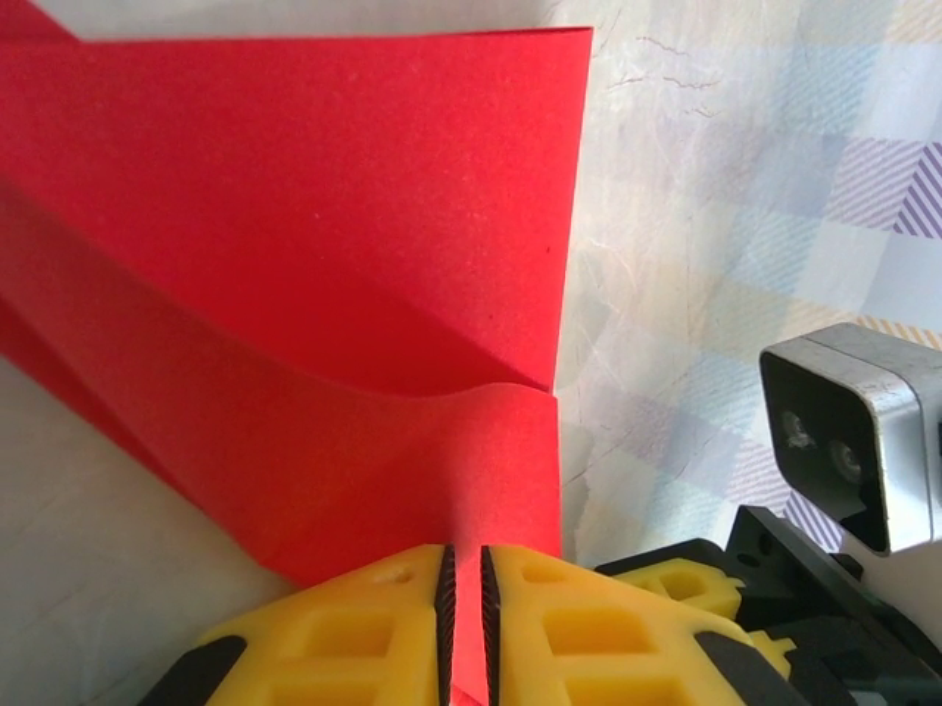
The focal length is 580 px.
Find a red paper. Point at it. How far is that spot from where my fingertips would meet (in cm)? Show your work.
Where the fingertips would meet: at (467, 573), depth ≈ 9.3 cm
Red paper: at (283, 264), depth ≈ 6.0 cm
Ahead = object depth - fingertip depth = 6.0 - 9.3 = -3.3 cm
Right of the fingertips ≈ -1.9 cm
Down from the fingertips ≈ -4.5 cm
Straight-line distance = sqrt(ahead^2 + right^2 + down^2) = sqrt((-3.3)^2 + (-1.9)^2 + (-4.5)^2) = 5.9 cm
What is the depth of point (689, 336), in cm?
17.3
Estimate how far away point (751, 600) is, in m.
0.146
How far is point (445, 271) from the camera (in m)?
0.077
